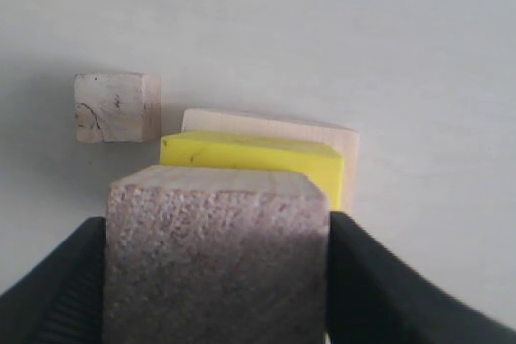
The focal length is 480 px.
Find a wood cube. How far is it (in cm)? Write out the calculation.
Position in the image: (216, 250)
Edges: (106, 267), (324, 272)
Size in pixels = √((324 − 106)² + (272 − 267)²) = 218 px
Physical size ≈ 4.8 cm
Distance = focal length × physical size / size in pixels = 480 × 4.8 / 218 = 10.6 cm
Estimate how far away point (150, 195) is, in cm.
11.1
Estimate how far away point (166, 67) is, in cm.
31.0
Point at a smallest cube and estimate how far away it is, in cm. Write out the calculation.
Position in the image: (117, 104)
Edges: (75, 108), (159, 106)
Size in pixels = √((159 − 75)² + (108 − 106)²) = 84 px
Physical size ≈ 5.0 cm
Distance = focal length × physical size / size in pixels = 480 × 5.0 / 84 = 28.6 cm
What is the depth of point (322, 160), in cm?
15.4
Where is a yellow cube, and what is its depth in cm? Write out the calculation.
Position in the image: (319, 162)
Edges: (172, 135), (340, 179)
Size in pixels = √((340 − 172)² + (179 − 135)²) = 174 px
Physical size ≈ 6.1 cm
Distance = focal length × physical size / size in pixels = 480 × 6.1 / 174 = 16.8 cm
